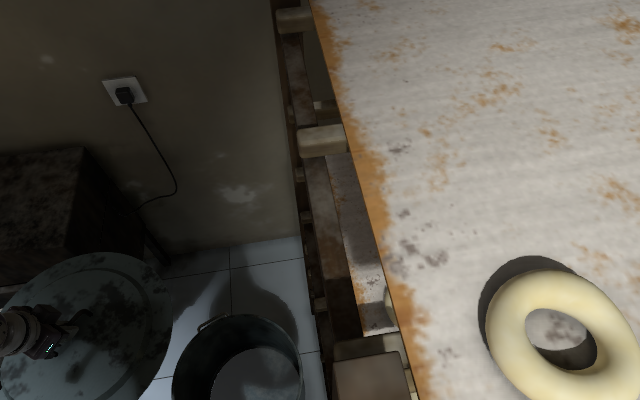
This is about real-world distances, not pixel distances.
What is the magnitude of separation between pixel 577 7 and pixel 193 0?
0.73 m

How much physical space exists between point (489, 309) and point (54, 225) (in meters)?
1.07

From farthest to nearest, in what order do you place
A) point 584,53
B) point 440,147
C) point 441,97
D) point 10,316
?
1. point 10,316
2. point 584,53
3. point 441,97
4. point 440,147

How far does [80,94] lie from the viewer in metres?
1.03

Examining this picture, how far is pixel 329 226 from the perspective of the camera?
38.2 cm

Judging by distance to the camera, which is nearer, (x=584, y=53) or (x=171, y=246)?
(x=584, y=53)

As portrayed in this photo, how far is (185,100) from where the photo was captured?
110.2 centimetres

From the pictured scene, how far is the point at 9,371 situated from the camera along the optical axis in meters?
0.78

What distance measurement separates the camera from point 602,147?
384mm

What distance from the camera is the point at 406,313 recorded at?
0.993 feet

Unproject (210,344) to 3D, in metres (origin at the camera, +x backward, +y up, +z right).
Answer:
(-1.356, -0.483, -0.366)

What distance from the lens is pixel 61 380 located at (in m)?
0.77

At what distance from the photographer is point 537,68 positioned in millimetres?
447

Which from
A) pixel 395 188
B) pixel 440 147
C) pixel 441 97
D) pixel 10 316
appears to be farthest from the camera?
pixel 10 316

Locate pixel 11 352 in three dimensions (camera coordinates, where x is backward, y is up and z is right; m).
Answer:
(-0.641, -0.241, -0.488)

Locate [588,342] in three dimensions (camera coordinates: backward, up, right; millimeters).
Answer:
(-288, -101, 191)

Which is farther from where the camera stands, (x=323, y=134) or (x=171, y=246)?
(x=171, y=246)

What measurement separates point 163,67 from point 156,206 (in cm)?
62.7

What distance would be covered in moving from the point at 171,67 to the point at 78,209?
0.45 m

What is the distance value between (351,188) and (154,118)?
0.67 metres

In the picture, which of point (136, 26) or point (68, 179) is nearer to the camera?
point (136, 26)

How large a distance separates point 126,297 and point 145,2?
24.81 inches

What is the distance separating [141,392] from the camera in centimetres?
76.9
